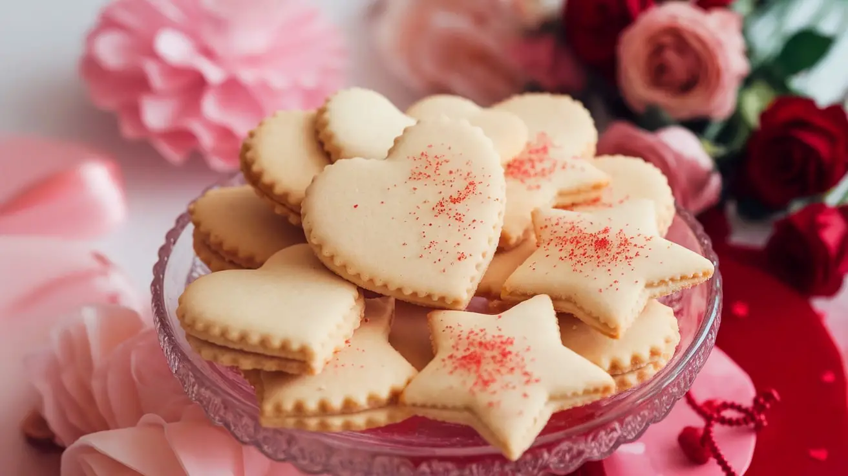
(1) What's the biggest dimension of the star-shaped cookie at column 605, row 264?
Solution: 7.2 cm
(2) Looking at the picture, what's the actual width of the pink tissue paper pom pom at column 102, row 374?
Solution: 5.9 cm
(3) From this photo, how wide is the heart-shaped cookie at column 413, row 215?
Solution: 7.0 cm
